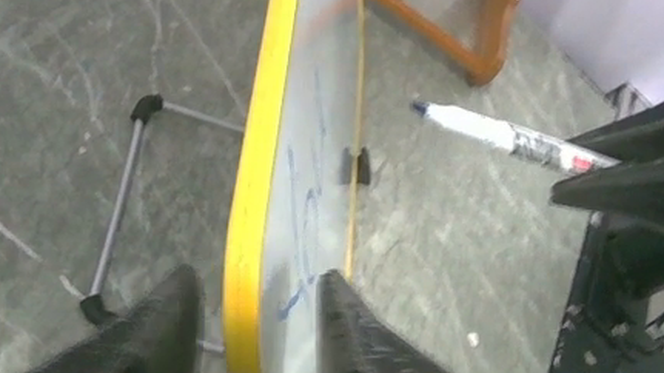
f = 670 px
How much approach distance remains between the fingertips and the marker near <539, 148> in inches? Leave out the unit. 3.4
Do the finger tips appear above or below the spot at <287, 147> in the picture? below
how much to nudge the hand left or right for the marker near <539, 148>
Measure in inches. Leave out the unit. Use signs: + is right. 3.8
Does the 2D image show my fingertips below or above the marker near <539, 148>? below
